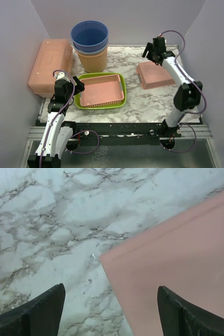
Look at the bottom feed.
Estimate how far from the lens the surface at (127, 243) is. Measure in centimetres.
25.2 centimetres.
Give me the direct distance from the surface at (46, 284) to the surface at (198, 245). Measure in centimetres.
28.6 centimetres.
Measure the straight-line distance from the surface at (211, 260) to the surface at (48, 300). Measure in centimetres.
18.5 centimetres.
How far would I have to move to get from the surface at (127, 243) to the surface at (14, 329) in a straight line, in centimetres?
18.8 centimetres.
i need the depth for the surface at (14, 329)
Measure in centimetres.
7.9 centimetres.
